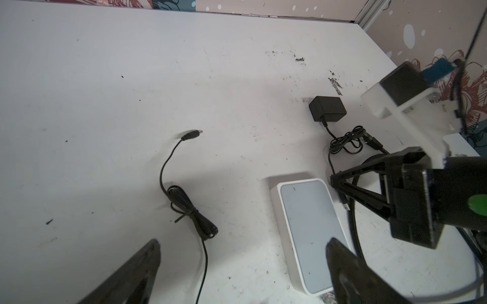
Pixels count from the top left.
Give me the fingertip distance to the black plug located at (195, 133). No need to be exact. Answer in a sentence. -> Distance from the claw tips to the black plug located at (195, 133) is estimated at 15 cm.
